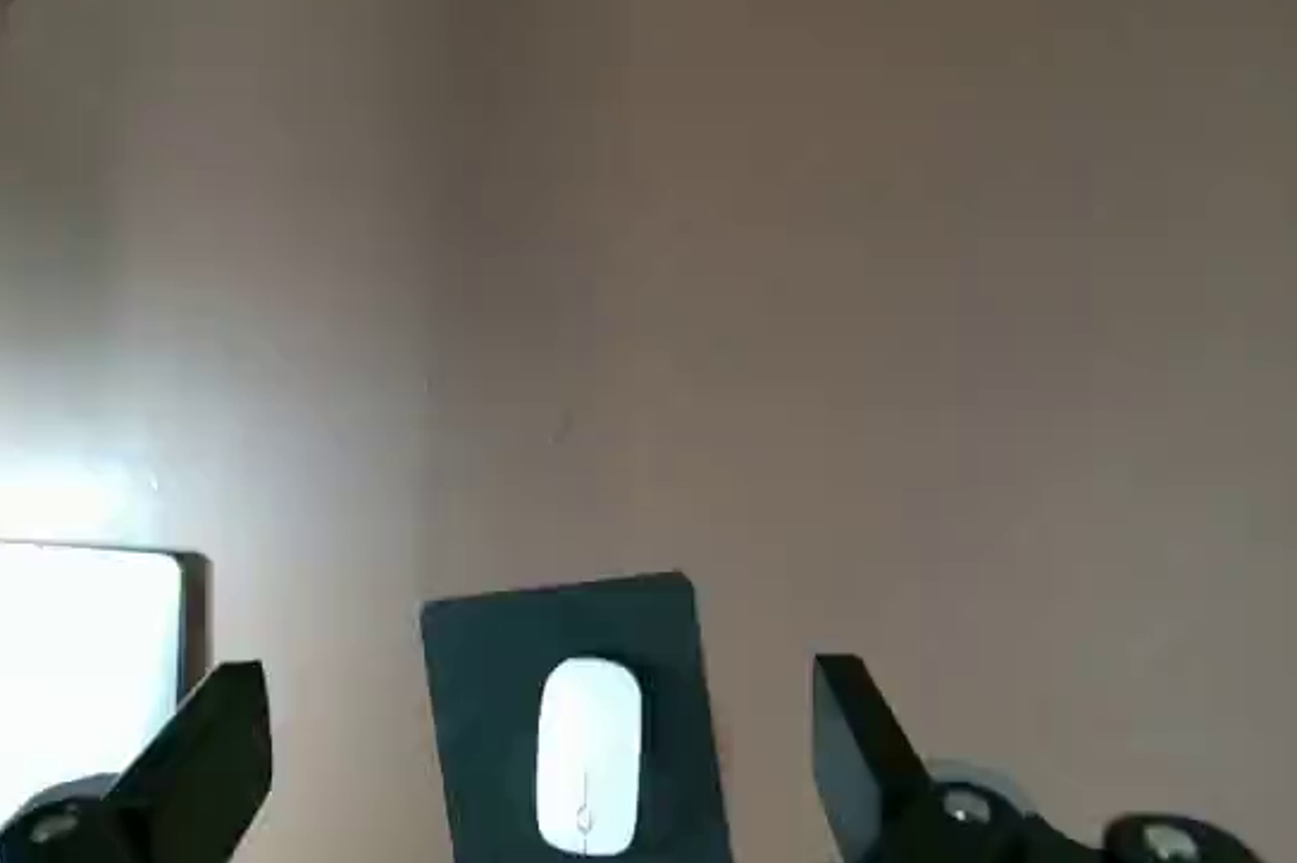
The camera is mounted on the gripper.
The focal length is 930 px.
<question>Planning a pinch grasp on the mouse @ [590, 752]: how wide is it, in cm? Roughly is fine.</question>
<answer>6 centimetres</answer>
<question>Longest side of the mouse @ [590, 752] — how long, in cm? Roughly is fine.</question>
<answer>11 centimetres</answer>
